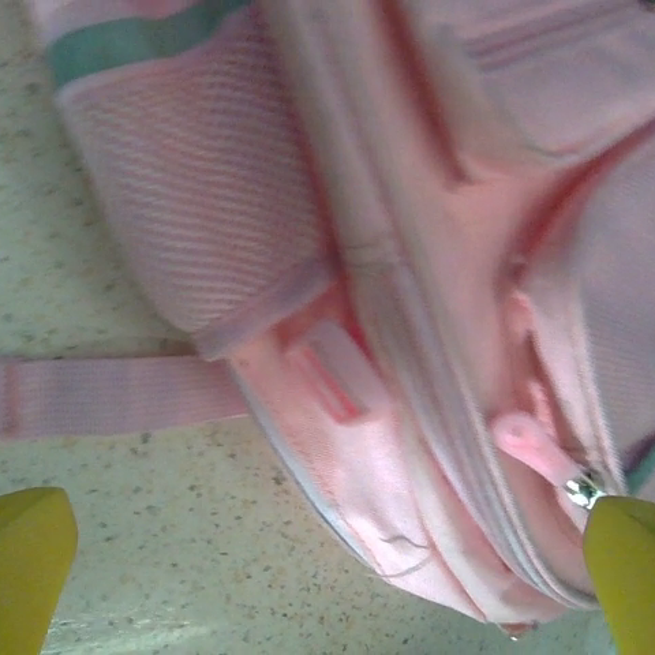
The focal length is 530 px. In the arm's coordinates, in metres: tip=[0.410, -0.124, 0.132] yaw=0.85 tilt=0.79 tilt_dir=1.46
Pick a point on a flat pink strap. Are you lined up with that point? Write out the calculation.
Flat pink strap: pixel (89, 396)
Spot straight below the gripper: (118, 412)
Error right in the image ≈ -0.010 m
Error up in the image ≈ 0.006 m
Image right, in the arm's axes = (cos(yaw), sin(yaw)) = (cos(0.85), sin(0.85)) = (0.660, 0.751)
Image up, in the arm's axes = (-sin(yaw), cos(yaw)) = (-0.751, 0.660)
Move = error right × image right + error up × image up = -0.010 × (0.660, 0.751) + 0.006 × (-0.751, 0.660) = (-0.011, -0.004) m
Goal = tip + move = (0.410, -0.124) + (-0.011, -0.004) = (0.399, -0.128) m
Distance to move = √((-0.011)² + (-0.004)²) = 0.012 m
Lined up (within 0.02 m)? 0.012 < 0.02, so yes
